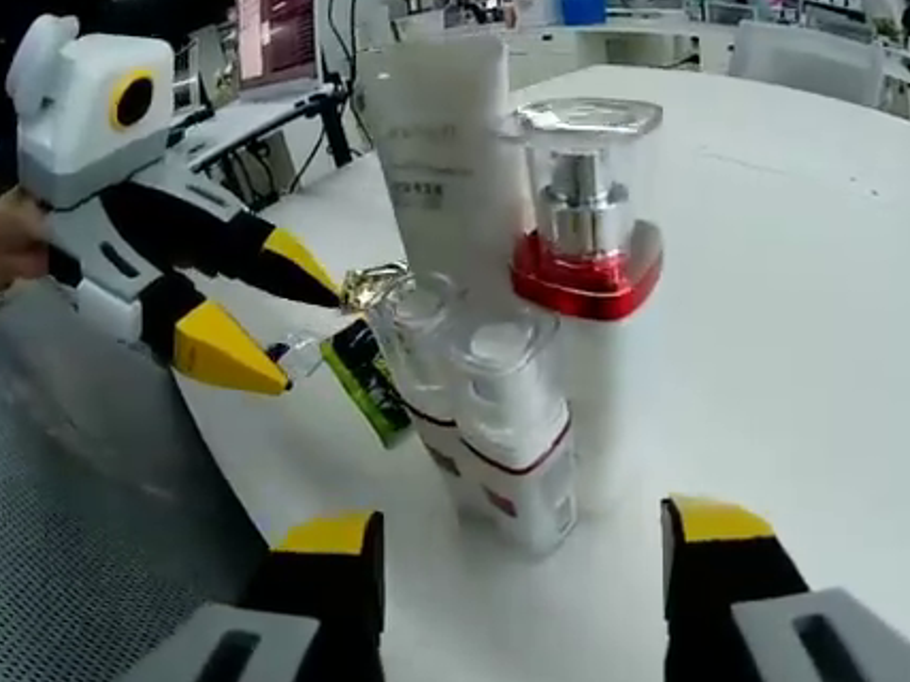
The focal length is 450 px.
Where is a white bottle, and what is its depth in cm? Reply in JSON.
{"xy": [510, 399], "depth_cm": 10.9}
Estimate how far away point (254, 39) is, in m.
0.591
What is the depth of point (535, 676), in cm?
13.0
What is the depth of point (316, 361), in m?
0.293
